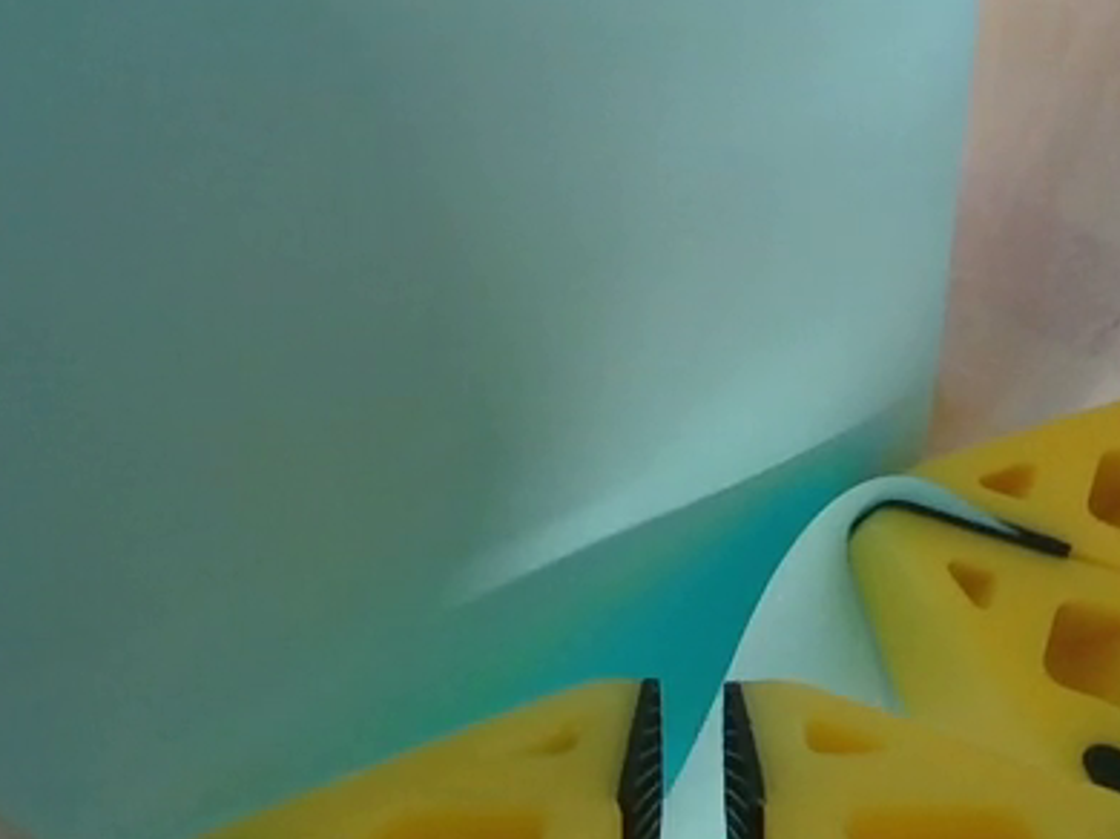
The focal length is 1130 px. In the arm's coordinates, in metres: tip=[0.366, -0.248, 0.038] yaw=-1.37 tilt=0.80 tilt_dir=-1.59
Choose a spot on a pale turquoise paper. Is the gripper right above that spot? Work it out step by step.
Pale turquoise paper: pixel (374, 58)
Spot straight below the gripper: (541, 606)
Gap right in the image ≈ -0.008 m
Gap up in the image ≈ 0.057 m
Image right, in the arm's axes = (cos(yaw), sin(yaw)) = (cos(-1.37), sin(-1.37)) = (0.199, -0.980)
Image up, in the arm's axes = (-sin(yaw), cos(yaw)) = (0.980, 0.199)
Move = gap right × image right + gap up × image up = -0.008 × (0.199, -0.980) + 0.057 × (0.980, 0.199) = (0.054, 0.019) m
Goal = tip + move = (0.366, -0.248) + (0.054, 0.019) = (0.420, -0.229) m
Distance to move = √(0.054² + 0.019²) = 0.057 m
Lined up (within 0.02 m)? 0.057 ≥ 0.02, so no
